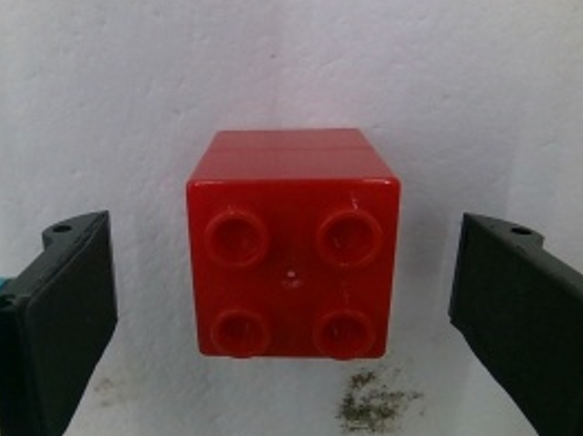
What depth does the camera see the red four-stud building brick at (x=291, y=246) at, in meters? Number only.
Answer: 0.072
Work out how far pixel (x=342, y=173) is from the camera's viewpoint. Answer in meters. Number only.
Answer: 0.072
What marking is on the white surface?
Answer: dark, speckled smudge
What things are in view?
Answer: red toy brick, black gripper fingers, white surface
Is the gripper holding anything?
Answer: No, its fingers are open on either side of the brick without touching it.
